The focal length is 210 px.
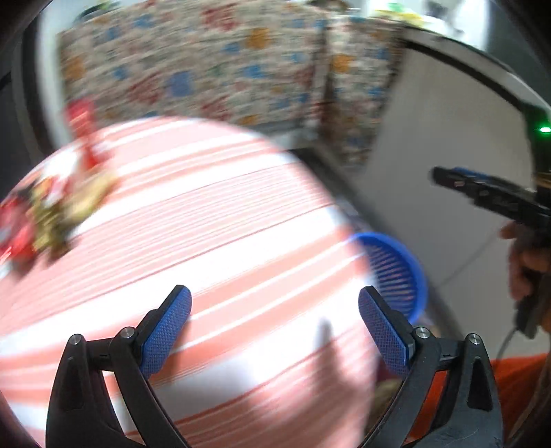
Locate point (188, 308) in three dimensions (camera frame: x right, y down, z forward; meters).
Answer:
(-0.050, 0.047, 0.113)

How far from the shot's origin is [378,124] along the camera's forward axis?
0.64m

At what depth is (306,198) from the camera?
0.24 m

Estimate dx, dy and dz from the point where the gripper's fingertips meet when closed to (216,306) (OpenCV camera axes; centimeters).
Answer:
(-4.4, 2.5, 1.9)

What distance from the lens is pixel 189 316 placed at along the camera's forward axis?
0.460ft

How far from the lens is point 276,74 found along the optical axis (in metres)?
0.66

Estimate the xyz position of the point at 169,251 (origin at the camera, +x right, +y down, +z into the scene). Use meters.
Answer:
(-0.094, 0.021, 0.173)

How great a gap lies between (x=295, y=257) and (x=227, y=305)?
7.3 cm

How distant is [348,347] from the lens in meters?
0.14

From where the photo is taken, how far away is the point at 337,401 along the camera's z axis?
110 millimetres

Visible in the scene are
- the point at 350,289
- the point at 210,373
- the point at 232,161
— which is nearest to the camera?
the point at 210,373

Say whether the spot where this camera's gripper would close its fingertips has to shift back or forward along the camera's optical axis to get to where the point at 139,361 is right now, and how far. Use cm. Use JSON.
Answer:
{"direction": "back", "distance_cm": 7.5}

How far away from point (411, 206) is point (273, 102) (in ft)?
2.16

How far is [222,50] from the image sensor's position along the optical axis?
0.50m

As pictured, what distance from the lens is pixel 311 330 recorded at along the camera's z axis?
146 mm

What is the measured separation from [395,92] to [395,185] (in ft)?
1.09

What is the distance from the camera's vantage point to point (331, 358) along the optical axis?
5.21 inches

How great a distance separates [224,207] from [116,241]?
120 millimetres

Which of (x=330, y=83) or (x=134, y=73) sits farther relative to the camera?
(x=330, y=83)

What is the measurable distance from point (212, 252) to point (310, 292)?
0.09m

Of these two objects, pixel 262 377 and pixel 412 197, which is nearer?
pixel 262 377

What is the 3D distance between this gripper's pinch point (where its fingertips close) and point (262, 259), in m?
0.05

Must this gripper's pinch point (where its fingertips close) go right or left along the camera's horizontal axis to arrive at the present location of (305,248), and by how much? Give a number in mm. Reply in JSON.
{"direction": "right", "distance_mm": 29}

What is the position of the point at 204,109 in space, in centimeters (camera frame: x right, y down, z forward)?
(-25.3, -42.9, 65.3)

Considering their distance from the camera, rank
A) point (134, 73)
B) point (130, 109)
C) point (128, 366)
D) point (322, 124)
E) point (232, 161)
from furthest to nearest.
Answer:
point (322, 124)
point (130, 109)
point (134, 73)
point (232, 161)
point (128, 366)

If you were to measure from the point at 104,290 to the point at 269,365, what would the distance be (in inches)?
5.96

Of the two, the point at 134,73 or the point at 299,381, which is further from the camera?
the point at 134,73
